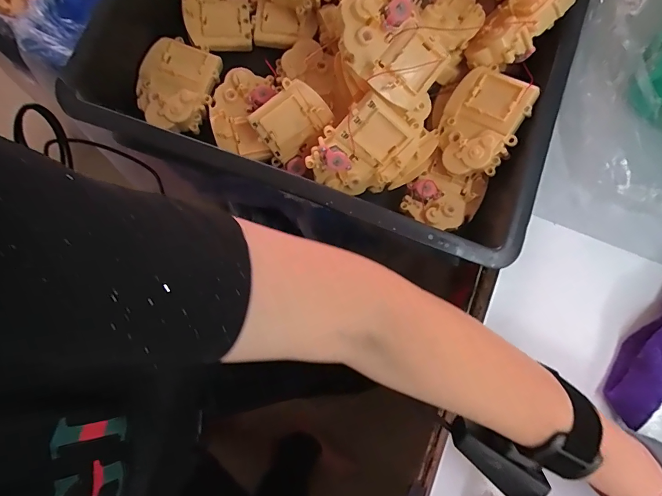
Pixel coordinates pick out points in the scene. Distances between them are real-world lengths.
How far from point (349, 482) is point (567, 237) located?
0.792m

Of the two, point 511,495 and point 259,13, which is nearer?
point 511,495

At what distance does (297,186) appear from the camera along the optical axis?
0.332 m

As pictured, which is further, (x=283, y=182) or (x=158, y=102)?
(x=158, y=102)

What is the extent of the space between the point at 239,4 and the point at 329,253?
332mm

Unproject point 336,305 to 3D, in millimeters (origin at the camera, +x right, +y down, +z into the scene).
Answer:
(3, 30, 211)

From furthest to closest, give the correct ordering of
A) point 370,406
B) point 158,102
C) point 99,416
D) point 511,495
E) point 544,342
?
point 370,406 > point 158,102 > point 544,342 > point 511,495 > point 99,416

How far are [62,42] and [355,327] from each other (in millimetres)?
463

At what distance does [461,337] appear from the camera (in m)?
0.226

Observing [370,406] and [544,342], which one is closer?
[544,342]

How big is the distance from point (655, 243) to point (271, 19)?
17.00 inches

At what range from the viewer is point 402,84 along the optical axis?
32.9cm

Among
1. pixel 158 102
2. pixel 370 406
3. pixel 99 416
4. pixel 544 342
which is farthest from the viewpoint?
pixel 370 406

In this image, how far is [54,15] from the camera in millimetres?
444

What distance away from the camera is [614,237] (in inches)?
14.54

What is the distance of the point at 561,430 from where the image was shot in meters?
0.240

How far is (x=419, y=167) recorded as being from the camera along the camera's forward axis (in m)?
0.389

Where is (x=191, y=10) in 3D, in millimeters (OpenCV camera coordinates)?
(-142, -242, 404)

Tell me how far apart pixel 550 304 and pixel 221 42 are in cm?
40.9

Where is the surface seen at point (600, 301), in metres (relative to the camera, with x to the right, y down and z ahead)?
(0.244, 0.048, 0.359)

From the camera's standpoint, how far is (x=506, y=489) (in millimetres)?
286

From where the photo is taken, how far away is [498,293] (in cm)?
35.4

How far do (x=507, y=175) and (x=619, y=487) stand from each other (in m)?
0.251
